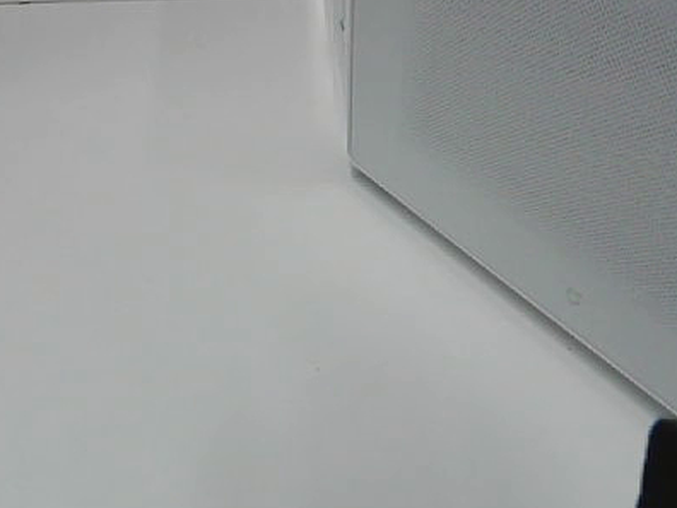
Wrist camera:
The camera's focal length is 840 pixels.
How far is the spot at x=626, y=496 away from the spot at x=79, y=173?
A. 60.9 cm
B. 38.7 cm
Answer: B.
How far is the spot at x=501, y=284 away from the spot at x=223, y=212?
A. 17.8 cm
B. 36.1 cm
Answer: A.
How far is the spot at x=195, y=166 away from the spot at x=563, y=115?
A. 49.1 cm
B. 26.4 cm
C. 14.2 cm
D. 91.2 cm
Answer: B.
